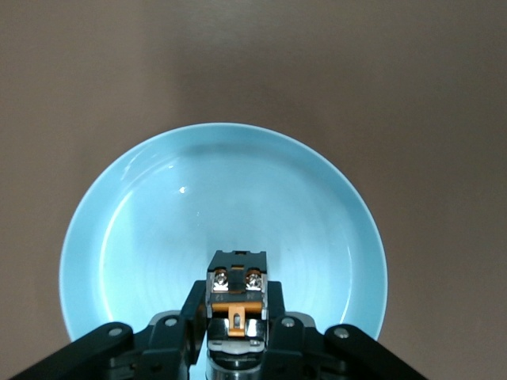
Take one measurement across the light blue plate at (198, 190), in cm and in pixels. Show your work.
True size ≈ 17.6 cm
Edges: (67, 231), (376, 230)
Apparent size = √((376 − 67)² + (231 − 230)²) = 309 px
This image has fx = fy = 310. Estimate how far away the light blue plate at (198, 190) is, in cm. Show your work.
Distance = focal length × true size / apparent size = 310 × 17.6 / 309 = 17.7 cm
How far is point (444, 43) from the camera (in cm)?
18.3
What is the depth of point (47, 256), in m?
0.195
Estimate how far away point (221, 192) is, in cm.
18.5
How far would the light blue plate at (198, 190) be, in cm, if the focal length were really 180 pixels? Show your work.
Distance = focal length × true size / apparent size = 180 × 17.6 / 309 = 10.3 cm
